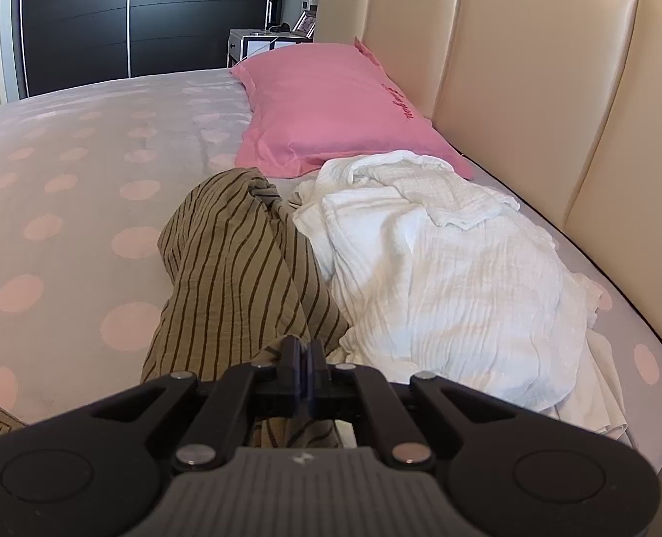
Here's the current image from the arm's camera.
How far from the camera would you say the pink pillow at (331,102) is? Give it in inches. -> 25.7 in or so.
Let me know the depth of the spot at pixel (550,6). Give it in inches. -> 18.0 in, roughly.
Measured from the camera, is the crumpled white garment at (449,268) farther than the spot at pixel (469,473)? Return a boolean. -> true
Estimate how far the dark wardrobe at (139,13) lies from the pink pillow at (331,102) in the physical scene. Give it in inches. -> Around 66.7 in, point to point.
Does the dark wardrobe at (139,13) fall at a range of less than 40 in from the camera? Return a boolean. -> false
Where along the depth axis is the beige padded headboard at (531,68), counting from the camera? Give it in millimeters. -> Maybe 551 mm.
